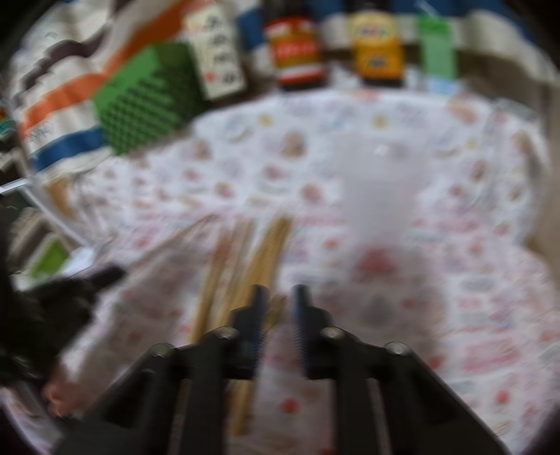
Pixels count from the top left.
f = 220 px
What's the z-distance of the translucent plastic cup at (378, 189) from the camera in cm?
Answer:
about 15.6 cm
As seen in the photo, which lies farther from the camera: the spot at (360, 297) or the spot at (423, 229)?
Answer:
the spot at (423, 229)
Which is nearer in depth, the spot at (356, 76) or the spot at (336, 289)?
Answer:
the spot at (336, 289)
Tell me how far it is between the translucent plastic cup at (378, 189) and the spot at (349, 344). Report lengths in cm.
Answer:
about 12.7 cm
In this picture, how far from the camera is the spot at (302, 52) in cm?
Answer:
about 18.0 cm
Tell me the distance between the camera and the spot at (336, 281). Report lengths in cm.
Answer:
about 19.0 cm
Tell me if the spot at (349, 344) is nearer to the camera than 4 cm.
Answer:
no
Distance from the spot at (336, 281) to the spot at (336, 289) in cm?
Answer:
about 1.0 cm
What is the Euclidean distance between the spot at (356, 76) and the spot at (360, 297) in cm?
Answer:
about 30.4 cm
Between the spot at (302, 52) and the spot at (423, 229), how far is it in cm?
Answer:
about 25.1 cm
